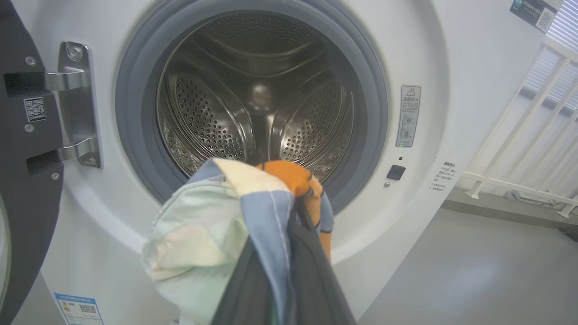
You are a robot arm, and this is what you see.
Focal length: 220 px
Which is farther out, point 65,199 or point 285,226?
point 65,199
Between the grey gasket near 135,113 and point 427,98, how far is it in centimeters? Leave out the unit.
35.4
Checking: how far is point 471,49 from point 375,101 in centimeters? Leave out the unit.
11.5
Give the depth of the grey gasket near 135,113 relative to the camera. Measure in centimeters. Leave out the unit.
25.0
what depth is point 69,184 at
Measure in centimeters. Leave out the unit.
26.2
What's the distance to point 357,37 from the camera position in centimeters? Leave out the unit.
23.6
